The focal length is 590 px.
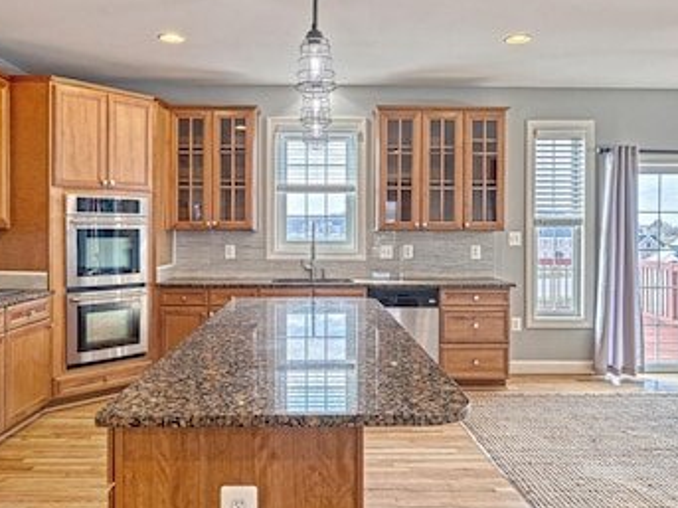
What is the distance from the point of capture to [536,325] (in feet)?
17.5

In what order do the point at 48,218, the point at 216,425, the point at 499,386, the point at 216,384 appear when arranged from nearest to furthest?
the point at 216,425 < the point at 216,384 < the point at 48,218 < the point at 499,386

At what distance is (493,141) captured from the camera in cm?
505

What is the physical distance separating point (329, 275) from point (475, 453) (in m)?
2.15

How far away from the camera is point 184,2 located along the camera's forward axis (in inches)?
129

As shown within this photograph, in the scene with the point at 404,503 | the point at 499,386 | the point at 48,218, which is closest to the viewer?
the point at 404,503

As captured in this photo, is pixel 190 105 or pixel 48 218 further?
pixel 190 105

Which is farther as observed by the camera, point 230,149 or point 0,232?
point 230,149

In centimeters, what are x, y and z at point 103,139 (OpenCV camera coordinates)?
(-170, -83, 419)

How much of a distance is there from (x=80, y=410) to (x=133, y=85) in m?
2.72

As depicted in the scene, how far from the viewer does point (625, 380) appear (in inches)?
202

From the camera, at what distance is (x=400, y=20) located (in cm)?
358

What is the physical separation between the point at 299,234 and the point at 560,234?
2.34 metres

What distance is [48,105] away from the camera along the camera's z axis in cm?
389

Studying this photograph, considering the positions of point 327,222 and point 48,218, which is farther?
point 327,222

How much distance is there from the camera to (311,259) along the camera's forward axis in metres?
5.21

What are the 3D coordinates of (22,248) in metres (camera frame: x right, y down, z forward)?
(-2.13, -0.04, 3.90)

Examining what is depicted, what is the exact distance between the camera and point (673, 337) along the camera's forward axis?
5.45m

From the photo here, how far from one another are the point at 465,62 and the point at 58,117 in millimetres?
2976

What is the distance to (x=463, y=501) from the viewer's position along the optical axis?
9.40 feet

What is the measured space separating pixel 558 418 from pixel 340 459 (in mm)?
3200

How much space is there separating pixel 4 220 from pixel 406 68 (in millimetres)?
3123

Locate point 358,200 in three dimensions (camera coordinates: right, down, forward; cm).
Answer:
(17, -48, 523)
